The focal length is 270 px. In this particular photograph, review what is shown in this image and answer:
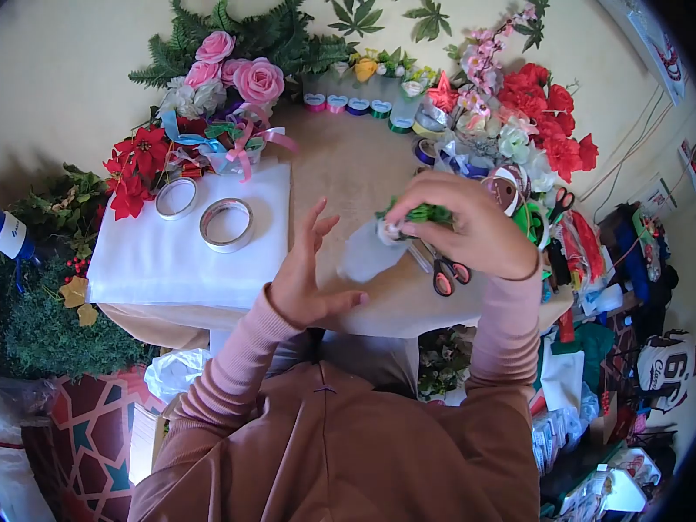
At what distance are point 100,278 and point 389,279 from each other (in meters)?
0.488

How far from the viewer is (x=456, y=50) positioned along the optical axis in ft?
1.378

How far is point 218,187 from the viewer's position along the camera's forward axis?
41.2 cm

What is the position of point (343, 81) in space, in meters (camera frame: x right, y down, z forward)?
(0.000, -0.386, 0.481)

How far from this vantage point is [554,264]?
47.4cm

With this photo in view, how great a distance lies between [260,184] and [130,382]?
0.919 m

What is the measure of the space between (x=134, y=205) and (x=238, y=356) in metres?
0.345

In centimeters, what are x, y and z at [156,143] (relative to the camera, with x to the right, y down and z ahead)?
(-32.6, -20.6, 34.0)

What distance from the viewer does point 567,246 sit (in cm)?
73.0

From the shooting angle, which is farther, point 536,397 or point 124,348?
point 536,397

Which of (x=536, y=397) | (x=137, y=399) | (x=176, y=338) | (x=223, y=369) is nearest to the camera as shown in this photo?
(x=223, y=369)

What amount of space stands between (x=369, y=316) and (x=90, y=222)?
36.76 inches

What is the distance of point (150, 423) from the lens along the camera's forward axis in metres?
0.493

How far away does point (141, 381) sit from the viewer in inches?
27.15

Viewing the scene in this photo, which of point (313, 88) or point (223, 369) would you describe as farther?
point (313, 88)

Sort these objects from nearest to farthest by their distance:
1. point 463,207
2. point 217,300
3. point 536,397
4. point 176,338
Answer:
point 463,207, point 217,300, point 176,338, point 536,397

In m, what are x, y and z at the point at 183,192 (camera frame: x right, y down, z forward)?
(-0.281, -0.119, 0.388)

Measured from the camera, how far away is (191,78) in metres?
0.356

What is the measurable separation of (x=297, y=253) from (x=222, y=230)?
7.12 inches

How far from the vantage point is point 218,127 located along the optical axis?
0.368 metres

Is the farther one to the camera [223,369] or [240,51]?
[240,51]

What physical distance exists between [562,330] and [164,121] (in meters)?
1.231

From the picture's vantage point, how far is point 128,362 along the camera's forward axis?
636 mm
